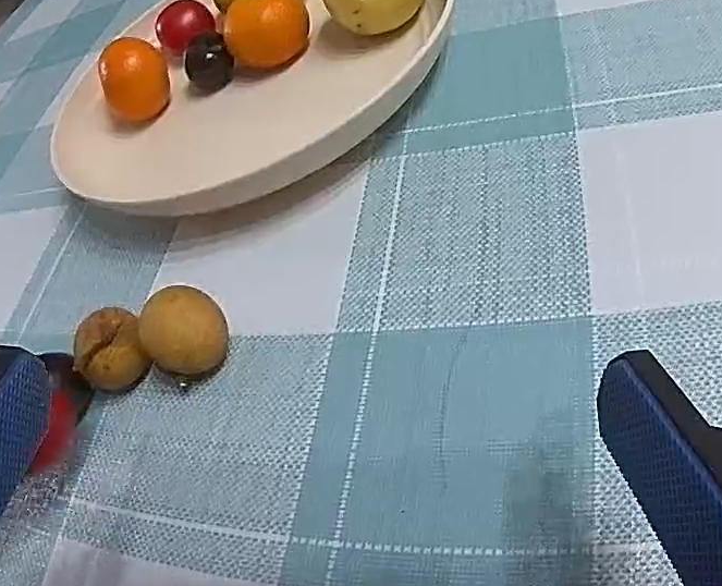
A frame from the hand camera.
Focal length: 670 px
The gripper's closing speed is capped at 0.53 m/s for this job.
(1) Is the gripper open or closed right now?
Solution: Open
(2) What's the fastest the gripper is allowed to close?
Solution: 0.53 m/s
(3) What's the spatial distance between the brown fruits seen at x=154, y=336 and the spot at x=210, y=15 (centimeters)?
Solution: Straight-line distance, the brown fruits seen at x=154, y=336 to the spot at x=210, y=15: 21.4 cm.
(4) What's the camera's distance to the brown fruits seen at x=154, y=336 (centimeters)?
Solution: From the lens, the brown fruits seen at x=154, y=336 is about 20.2 cm away.
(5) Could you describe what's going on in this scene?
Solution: A pale plate holding several colourful fruits sits on a teal, grey and white checked tablecloth. Two round tan fruits lie on the cloth in front of it, next to a dark item and a red one. Two blue and black gripper fingers reach in from the left and right edges.
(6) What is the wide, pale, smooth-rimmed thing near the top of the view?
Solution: A plate
